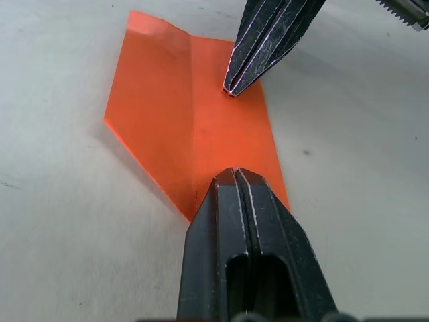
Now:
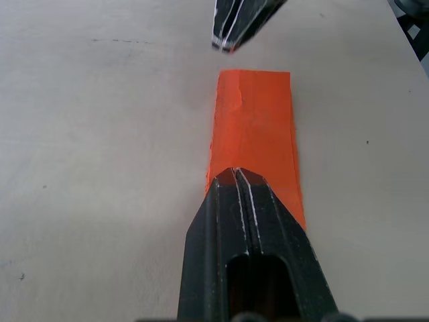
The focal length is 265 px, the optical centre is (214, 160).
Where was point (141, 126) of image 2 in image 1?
hidden
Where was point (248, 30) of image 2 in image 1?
moved
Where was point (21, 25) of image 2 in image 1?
out of view
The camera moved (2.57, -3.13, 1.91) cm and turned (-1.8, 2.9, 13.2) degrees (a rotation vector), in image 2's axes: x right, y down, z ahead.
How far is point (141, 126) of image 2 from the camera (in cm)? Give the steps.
Same point in image 1: hidden, so can't triangulate
Depth ≈ 12.8 cm
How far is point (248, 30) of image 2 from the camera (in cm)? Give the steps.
Same point in image 1: it moved, so can't triangulate
Depth ≈ 9.8 cm
